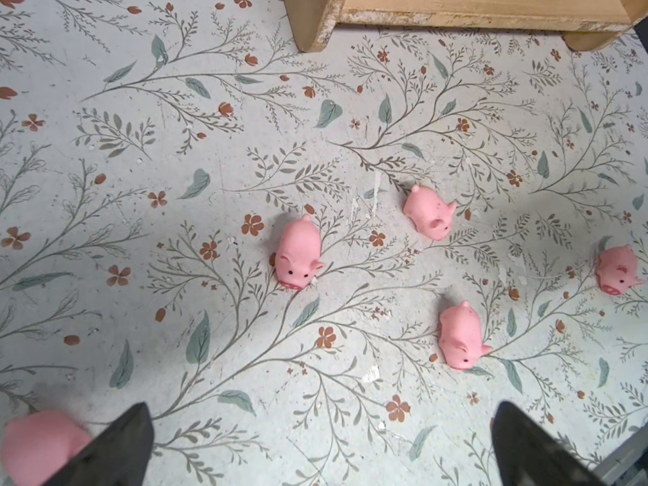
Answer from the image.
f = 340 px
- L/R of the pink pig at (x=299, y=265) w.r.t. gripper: left
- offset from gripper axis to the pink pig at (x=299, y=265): left: 0.5 in / down: 1.7 in
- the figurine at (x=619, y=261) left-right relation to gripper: right
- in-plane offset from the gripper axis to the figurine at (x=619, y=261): right: 11.8 in / down: 3.8 in
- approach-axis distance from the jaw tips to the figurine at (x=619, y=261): 9.0 in
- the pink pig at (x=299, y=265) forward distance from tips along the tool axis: 5.5 in
